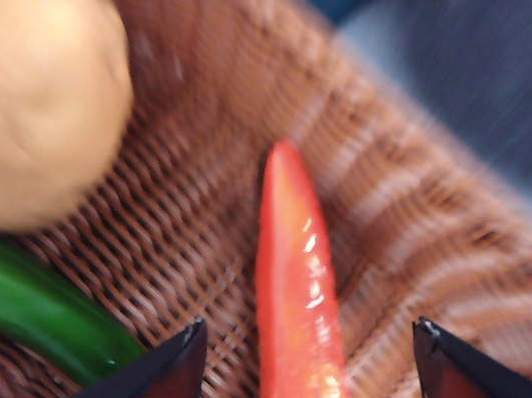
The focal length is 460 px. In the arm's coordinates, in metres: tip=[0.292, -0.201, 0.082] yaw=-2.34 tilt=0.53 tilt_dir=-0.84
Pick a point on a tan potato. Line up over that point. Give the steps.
Tan potato: pixel (48, 106)
Going straight down, the gripper lands at: (308, 330)
Gap right in the picture ≈ -0.082 m
Gap up in the picture ≈ 0.071 m
Picture right, in the arm's axes = (cos(yaw), sin(yaw)) = (cos(-2.34), sin(-2.34)) = (-0.696, -0.718)
Picture up, in the arm's axes = (-sin(yaw), cos(yaw)) = (0.718, -0.696)
Move = gap right · picture right + gap up · picture up = -0.082 · (-0.696, -0.718) + 0.071 · (0.718, -0.696) = (0.108, 0.009) m
Target = tip + move = (0.292, -0.201) + (0.108, 0.009) = (0.400, -0.192) m
Distance to move = √(0.108² + 0.009²) = 0.108 m
Lined up before the move (within 0.02 m)? 0.108 ≥ 0.02, so no
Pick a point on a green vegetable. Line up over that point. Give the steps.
Green vegetable: pixel (53, 317)
Going straight down, the gripper lands at: (308, 330)
Gap right in the picture ≈ -0.088 m
Gap up in the picture ≈ 0.005 m
Picture right, in the arm's axes = (cos(yaw), sin(yaw)) = (cos(-2.34), sin(-2.34)) = (-0.696, -0.718)
Picture up, in the arm's axes = (-sin(yaw), cos(yaw)) = (0.718, -0.696)
Move = gap right · picture right + gap up · picture up = -0.088 · (-0.696, -0.718) + 0.005 · (0.718, -0.696) = (0.065, 0.060) m
Target = tip + move = (0.292, -0.201) + (0.065, 0.060) = (0.357, -0.141) m
Distance to move = √(0.065² + 0.060²) = 0.088 m
Lined up before the move (within 0.02 m)? 0.088 ≥ 0.02, so no
